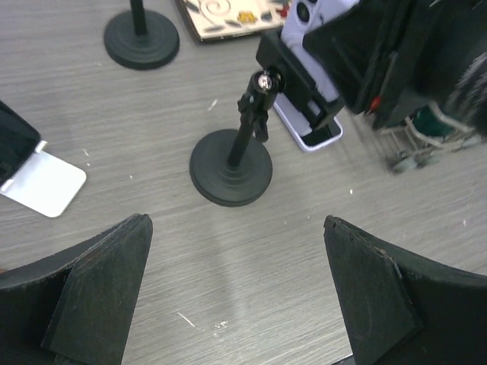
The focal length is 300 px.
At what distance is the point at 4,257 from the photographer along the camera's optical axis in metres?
0.33

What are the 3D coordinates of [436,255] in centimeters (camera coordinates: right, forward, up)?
(27.4, 42.2, -10.1)

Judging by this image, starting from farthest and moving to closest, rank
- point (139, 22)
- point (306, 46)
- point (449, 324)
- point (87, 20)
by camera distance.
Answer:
point (87, 20) → point (139, 22) → point (306, 46) → point (449, 324)

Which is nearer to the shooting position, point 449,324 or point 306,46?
point 449,324

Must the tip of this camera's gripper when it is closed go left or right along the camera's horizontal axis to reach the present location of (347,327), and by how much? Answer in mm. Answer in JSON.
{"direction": "right", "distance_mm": 44}

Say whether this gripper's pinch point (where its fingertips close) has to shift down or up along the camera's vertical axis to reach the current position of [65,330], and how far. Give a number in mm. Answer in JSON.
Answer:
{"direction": "down", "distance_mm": 19}

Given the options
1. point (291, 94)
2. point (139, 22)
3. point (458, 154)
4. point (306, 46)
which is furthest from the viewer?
point (458, 154)

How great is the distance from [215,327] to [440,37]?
0.33 m

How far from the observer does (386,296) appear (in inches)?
3.39

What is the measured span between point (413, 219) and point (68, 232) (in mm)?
463

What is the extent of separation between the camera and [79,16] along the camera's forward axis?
1.502ft

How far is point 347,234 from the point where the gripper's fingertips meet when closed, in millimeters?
55

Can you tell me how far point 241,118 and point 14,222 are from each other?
28.8 cm

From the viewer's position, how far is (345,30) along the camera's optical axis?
0.18 m

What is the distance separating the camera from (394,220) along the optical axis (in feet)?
1.41

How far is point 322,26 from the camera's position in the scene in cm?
19.3

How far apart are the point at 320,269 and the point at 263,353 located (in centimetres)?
12.3

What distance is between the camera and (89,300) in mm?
88

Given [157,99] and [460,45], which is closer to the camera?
[460,45]

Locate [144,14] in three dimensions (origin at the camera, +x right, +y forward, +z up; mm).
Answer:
(-154, 458, 264)

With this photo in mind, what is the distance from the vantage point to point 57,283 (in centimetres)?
7.2

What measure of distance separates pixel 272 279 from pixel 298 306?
4.6 centimetres

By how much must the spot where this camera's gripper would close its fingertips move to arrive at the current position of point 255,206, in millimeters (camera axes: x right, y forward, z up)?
(19, 250, -12)

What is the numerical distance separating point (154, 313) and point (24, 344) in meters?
0.29

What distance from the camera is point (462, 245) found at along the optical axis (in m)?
0.43

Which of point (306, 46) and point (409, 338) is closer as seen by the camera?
point (409, 338)

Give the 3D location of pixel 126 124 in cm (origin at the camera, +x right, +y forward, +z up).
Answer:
(-16.1, 40.9, 8.2)
